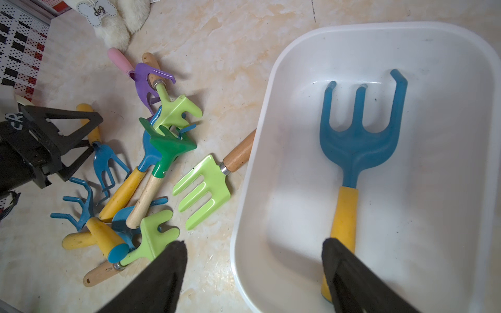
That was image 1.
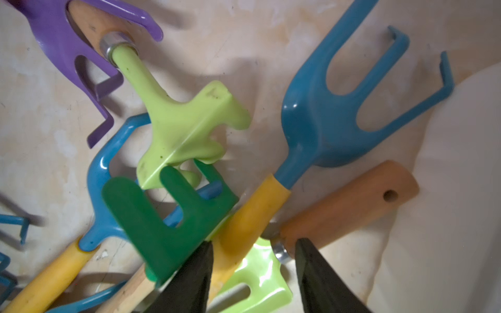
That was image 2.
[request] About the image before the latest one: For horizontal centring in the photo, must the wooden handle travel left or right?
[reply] right
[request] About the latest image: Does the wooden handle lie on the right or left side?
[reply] right
